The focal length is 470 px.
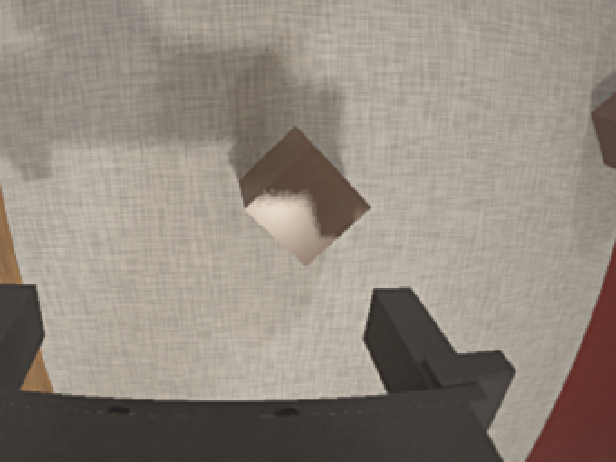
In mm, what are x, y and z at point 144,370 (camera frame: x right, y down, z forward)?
(-89, 79, 244)

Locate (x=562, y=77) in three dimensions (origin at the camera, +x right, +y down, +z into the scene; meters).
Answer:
(0.142, -0.080, 0.225)

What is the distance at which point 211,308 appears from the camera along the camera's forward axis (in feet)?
0.773

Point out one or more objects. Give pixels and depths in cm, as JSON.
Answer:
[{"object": "block", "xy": [301, 196], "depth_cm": 18.2}]

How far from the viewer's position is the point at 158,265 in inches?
8.67

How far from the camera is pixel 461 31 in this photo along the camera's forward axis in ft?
0.671

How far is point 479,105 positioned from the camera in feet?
0.726

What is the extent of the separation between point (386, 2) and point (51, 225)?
0.187 meters

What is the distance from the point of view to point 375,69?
0.669 ft

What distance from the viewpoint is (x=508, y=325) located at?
284 mm

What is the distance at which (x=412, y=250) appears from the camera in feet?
0.806

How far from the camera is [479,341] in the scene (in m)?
0.284
